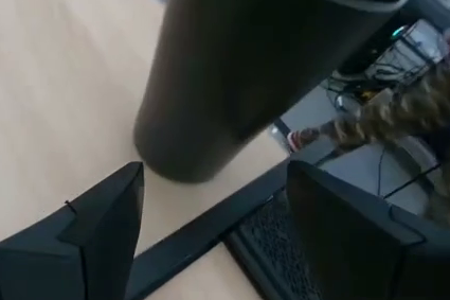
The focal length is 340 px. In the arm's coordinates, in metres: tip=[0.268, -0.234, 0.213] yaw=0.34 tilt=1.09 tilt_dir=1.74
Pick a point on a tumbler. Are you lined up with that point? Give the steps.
Tumbler: pixel (253, 50)
Going straight down, the gripper lands at: (153, 250)
Gap right in the picture ≈ 0.004 m
Gap up in the picture ≈ 0.032 m
Picture right, in the arm's axes = (cos(yaw), sin(yaw)) = (cos(0.34), sin(0.34)) = (0.943, 0.333)
Picture up, in the arm's axes = (-sin(yaw), cos(yaw)) = (-0.333, 0.943)
Move = gap right * picture right + gap up * picture up = 0.004 * (0.943, 0.333) + 0.032 * (-0.333, 0.943) = (-0.007, 0.032) m
New position = tip + move = (0.268, -0.234) + (-0.007, 0.032) = (0.261, -0.202) m
Length of the move = sqrt((-0.007)^2 + 0.032^2) = 0.033 m
Lined up (within 0.02 m)? 0.033 >= 0.02, so no
